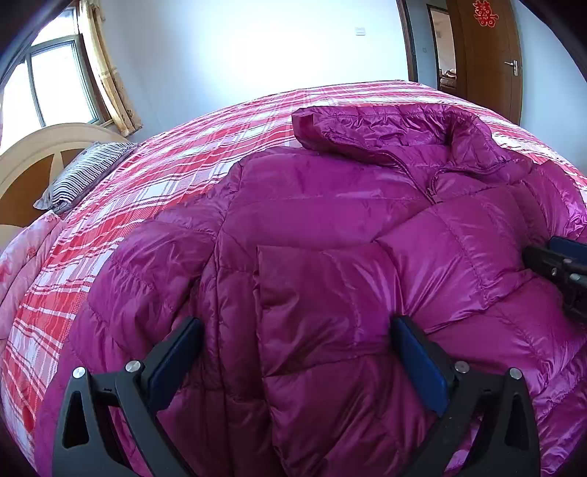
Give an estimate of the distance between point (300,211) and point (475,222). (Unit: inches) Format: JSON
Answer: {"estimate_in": 4.5}
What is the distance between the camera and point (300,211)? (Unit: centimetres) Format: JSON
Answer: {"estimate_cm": 13.9}
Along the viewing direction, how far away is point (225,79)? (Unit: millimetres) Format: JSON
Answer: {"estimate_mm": 1508}
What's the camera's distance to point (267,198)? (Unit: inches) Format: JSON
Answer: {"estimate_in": 5.9}
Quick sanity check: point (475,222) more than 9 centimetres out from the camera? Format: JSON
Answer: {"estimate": true}
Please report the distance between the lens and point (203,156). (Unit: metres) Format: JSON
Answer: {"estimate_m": 0.394}
